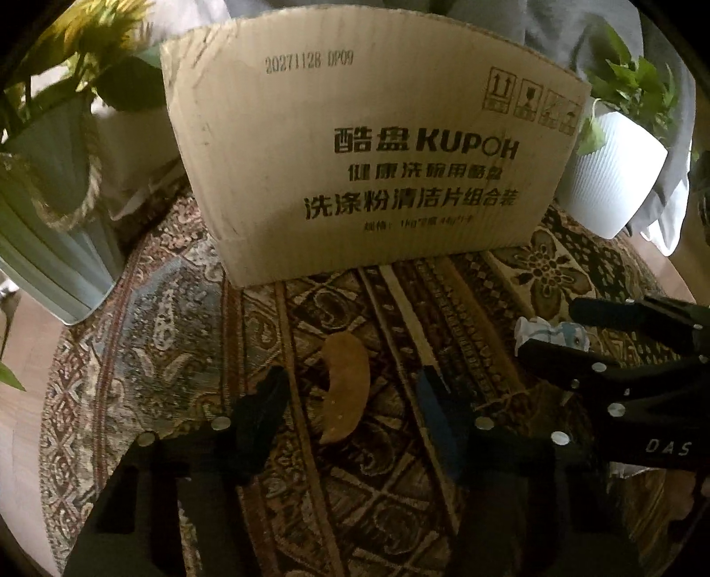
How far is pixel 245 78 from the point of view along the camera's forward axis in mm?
68

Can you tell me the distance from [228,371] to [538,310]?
193 mm

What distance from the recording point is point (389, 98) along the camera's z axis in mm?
87

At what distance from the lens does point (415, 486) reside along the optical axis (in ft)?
0.31

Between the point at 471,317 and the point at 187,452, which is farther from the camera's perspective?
the point at 471,317

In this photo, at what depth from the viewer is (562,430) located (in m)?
0.10

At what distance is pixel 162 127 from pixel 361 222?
0.822 feet

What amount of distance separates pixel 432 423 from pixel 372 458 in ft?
0.11

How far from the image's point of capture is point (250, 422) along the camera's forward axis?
0.08 m

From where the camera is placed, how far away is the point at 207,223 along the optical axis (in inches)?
4.61

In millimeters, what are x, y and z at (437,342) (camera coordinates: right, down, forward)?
(46, 22, 141)

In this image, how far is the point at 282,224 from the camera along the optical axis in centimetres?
12.9

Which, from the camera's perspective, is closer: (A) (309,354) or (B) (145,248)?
(A) (309,354)

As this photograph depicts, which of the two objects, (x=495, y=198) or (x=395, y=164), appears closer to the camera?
(x=395, y=164)

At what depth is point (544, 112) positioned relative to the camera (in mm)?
93

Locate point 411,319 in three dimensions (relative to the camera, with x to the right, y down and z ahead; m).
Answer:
(0.033, 0.010, 0.149)

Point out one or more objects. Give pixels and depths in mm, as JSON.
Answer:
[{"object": "cardboard box", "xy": [373, 156], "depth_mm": 109}]

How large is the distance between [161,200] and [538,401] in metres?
0.36
